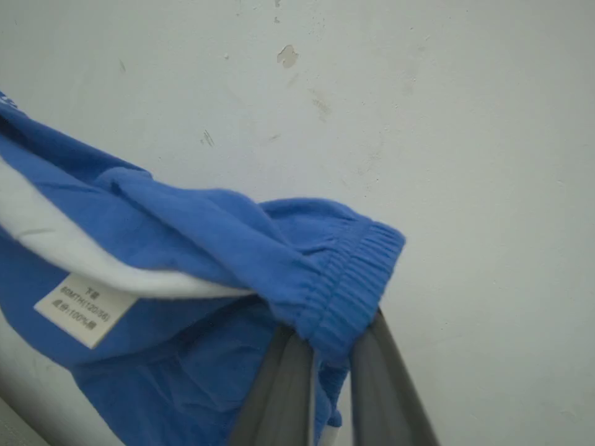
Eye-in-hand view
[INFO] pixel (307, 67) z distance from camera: 0.24 m
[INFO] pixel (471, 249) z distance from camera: 0.20 m
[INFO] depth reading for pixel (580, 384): 0.18 m
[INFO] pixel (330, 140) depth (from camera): 0.23 m
